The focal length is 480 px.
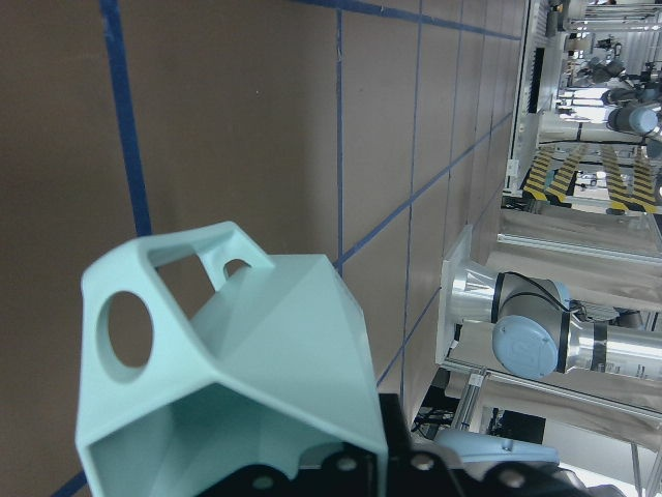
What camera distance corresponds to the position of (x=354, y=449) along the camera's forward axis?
0.392 feet

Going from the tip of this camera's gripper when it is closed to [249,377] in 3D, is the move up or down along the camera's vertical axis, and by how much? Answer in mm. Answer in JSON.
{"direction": "up", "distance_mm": 27}

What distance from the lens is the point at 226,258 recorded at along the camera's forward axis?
191 mm

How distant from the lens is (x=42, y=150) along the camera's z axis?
7.77 inches

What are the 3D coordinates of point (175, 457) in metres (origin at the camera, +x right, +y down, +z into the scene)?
(-0.053, 0.069, 0.161)

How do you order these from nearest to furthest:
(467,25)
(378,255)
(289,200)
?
(289,200) < (378,255) < (467,25)

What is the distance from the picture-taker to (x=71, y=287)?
22.1cm

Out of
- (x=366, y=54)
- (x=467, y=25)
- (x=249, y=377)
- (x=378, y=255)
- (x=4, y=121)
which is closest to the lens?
(x=249, y=377)

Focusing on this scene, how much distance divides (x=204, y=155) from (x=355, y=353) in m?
0.185

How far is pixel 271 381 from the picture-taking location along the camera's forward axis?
0.390 ft

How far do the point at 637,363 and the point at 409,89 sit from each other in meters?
0.627

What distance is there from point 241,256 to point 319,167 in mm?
247

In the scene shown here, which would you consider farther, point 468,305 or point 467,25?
point 468,305

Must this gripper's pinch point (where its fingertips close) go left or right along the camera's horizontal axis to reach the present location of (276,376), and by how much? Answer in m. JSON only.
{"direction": "left", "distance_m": 0.027}

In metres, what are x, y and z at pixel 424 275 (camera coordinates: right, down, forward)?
(0.163, 0.046, 0.863)

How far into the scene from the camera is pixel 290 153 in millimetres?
376

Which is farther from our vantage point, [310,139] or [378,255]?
[378,255]

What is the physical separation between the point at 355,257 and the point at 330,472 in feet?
1.409

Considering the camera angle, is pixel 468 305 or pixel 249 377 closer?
pixel 249 377

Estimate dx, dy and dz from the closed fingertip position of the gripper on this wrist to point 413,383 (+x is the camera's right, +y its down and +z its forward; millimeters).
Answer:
(140, 199, 763)

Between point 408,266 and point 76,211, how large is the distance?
58.3 cm

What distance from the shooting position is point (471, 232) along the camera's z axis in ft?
3.871

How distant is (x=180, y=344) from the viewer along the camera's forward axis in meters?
0.113

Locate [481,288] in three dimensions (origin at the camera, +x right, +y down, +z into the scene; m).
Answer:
(0.322, 0.083, 1.046)

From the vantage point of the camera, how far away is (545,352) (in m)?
0.869

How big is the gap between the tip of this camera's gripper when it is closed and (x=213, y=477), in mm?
58

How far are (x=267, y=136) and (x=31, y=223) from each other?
179 mm
